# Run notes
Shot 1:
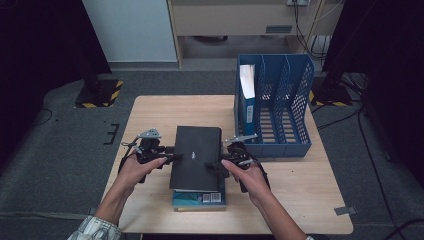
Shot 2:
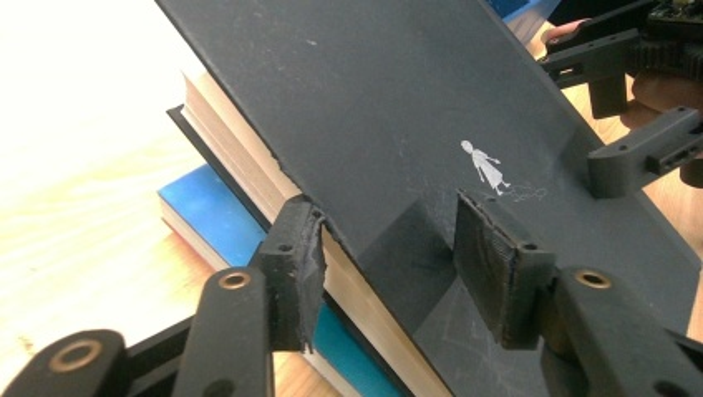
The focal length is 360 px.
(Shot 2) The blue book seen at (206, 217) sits 17.1 centimetres from the camera.
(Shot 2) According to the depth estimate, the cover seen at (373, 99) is 11.2 centimetres from the camera.
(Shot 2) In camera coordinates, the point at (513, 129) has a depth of 15.5 centimetres.
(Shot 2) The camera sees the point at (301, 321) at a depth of 6.9 centimetres.
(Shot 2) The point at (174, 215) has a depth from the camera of 17.4 centimetres.
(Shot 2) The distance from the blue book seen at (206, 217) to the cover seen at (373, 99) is 10.4 centimetres.
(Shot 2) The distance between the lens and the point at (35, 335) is 15.7 centimetres.
